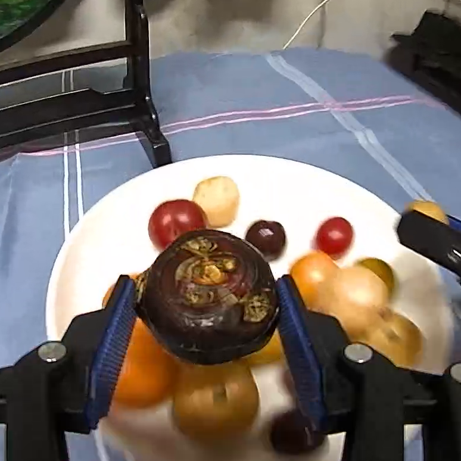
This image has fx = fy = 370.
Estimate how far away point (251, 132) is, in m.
0.386
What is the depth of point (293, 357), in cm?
9.0
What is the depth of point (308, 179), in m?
0.298
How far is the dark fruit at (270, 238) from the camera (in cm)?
25.9
